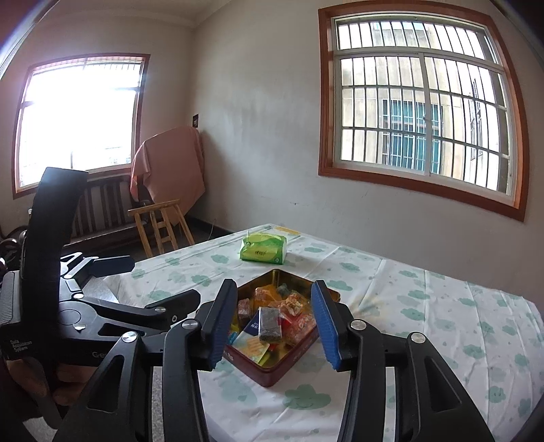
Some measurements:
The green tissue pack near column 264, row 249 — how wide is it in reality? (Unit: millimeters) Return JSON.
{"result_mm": 91}
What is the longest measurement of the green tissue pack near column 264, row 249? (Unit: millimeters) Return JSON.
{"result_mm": 140}
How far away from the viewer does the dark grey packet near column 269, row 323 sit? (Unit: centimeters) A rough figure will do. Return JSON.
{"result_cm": 32}
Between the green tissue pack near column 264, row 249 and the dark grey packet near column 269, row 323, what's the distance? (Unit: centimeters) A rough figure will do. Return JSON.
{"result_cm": 32}
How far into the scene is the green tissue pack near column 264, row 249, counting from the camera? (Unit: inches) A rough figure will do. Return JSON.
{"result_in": 25}
